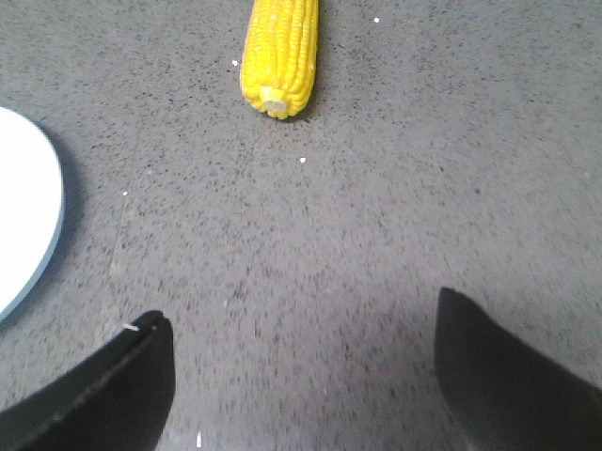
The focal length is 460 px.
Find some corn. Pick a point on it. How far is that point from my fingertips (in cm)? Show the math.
Where the fingertips would meet: at (309, 341), depth ≈ 11.7 cm
Corn: at (280, 42), depth ≈ 31.6 cm
Ahead = object depth - fingertip depth = 31.6 - 11.7 = 19.9 cm
Right of the fingertips ≈ -1.5 cm
Down from the fingertips ≈ -14.9 cm
Distance = √(ahead² + right² + down²) = √(19.9² + (-1.5)² + (-14.9)²) = 24.9 cm
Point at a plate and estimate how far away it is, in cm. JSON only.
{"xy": [32, 207], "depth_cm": 31.1}
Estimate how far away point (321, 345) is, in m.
0.274
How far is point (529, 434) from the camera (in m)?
0.075
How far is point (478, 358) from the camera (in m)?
0.094
